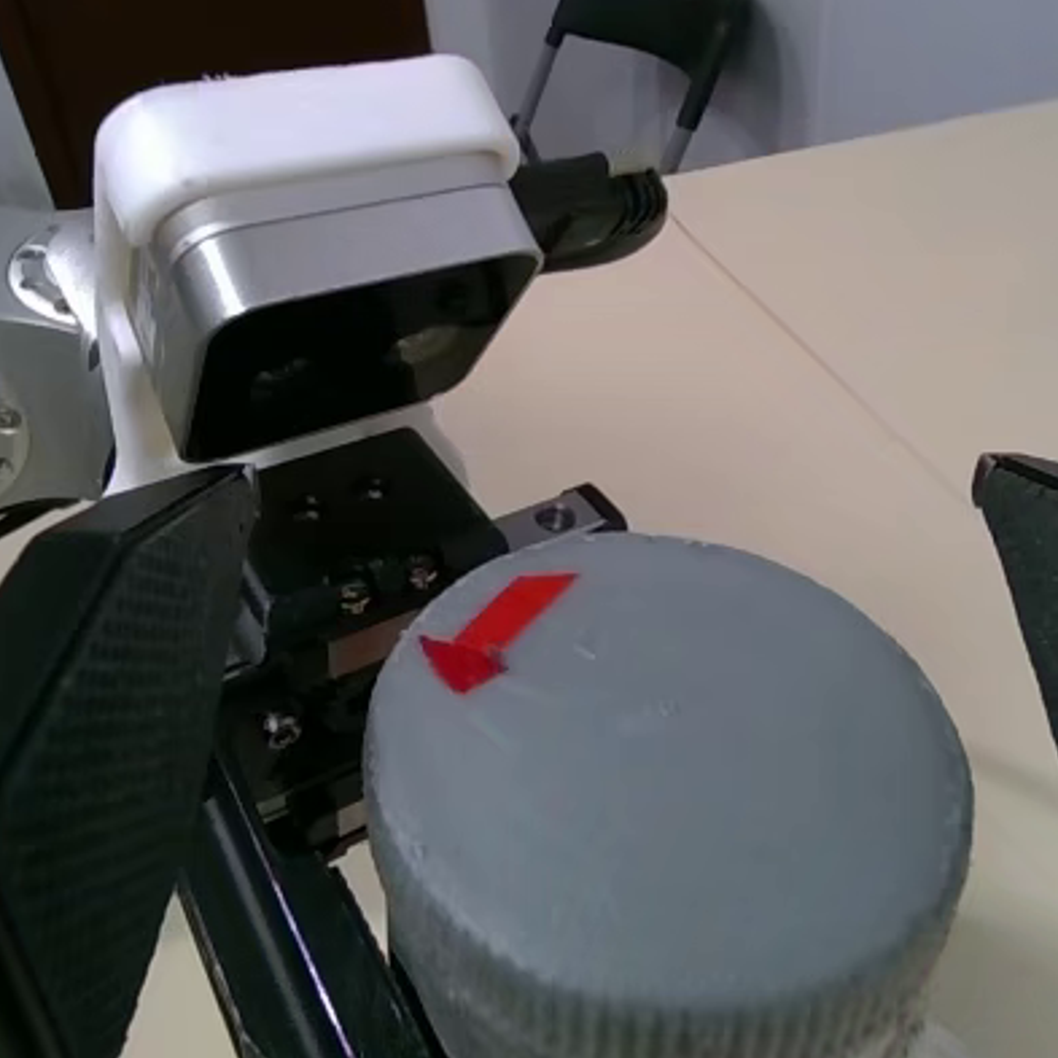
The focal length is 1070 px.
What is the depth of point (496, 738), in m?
0.08
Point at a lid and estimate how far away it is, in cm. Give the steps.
Location: (660, 779)
Edges: (364, 795), (973, 795)
Size in the image = 973 - 364 = 609 px
Real size ≈ 4.7 cm
Distance = focal length × real size / size in the image = 1070 × 4.7 / 609 = 8.3 cm
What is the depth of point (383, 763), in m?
0.08
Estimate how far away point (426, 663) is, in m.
0.09
